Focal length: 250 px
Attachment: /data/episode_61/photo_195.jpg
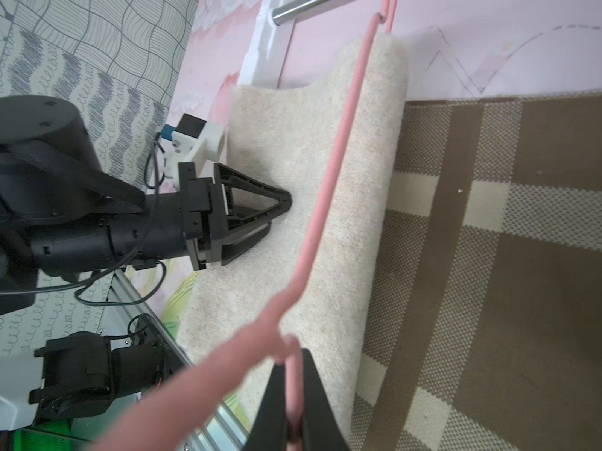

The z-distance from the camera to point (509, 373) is 6 inches.
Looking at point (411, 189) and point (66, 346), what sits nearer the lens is point (411, 189).
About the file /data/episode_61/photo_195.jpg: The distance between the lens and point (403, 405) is 8 inches.
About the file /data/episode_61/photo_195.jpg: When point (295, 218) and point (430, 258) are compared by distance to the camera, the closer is point (430, 258).
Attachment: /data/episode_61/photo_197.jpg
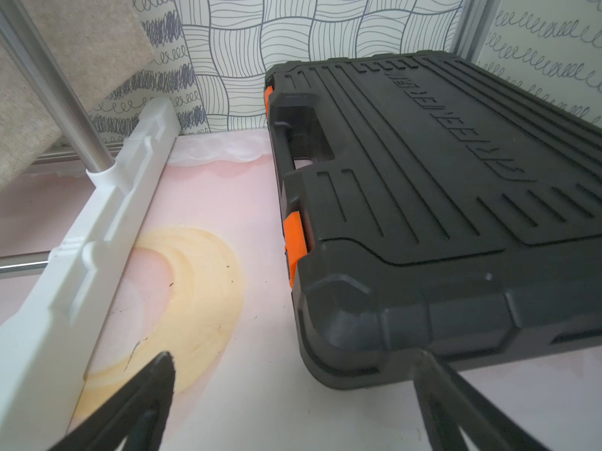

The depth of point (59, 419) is 6 inches.
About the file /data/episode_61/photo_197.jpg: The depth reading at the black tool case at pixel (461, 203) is 6 inches.
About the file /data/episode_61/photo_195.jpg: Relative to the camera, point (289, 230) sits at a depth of 10 inches.
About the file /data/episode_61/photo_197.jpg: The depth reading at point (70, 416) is 6 inches.
